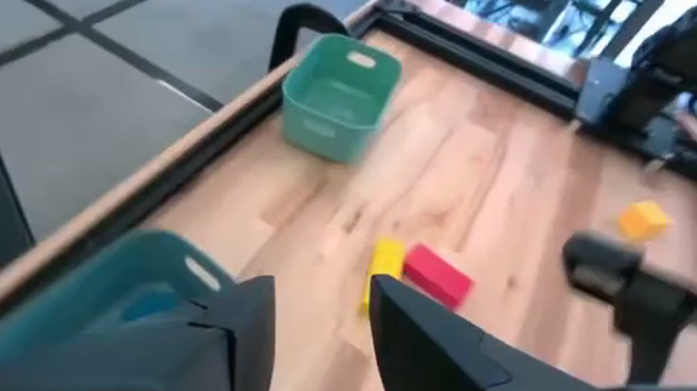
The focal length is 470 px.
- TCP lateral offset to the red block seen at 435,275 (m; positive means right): 0.125
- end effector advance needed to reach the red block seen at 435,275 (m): 0.270
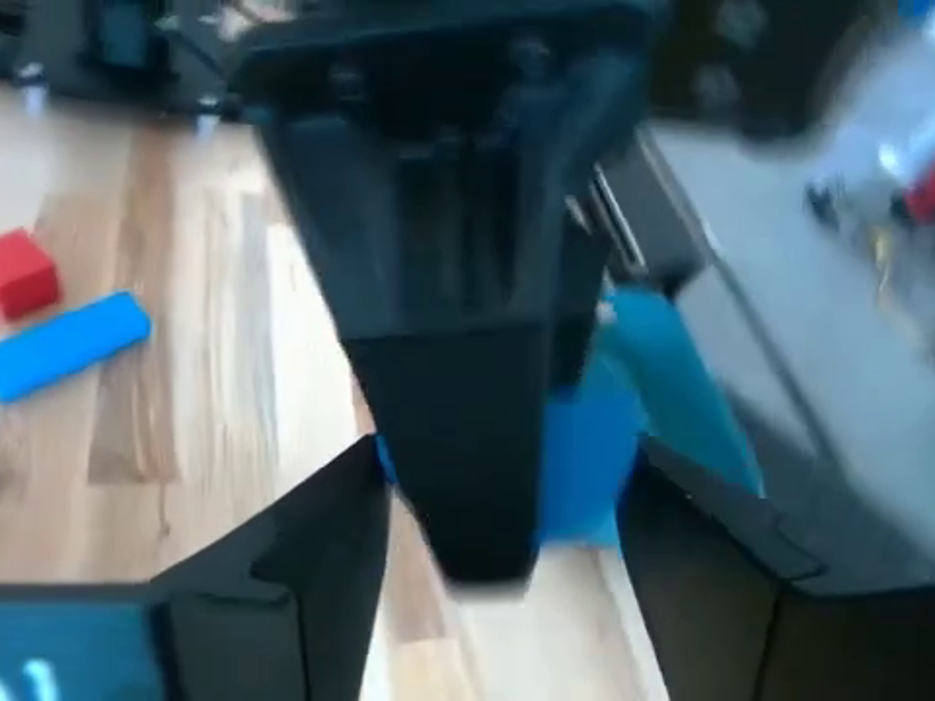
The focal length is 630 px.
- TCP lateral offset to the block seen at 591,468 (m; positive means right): 0.013
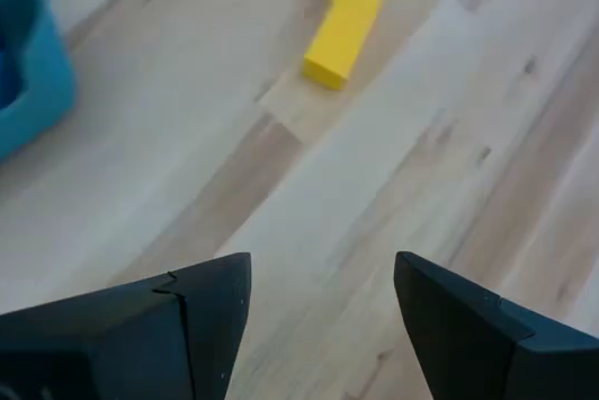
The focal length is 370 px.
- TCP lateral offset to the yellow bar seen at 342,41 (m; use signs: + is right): 0.018
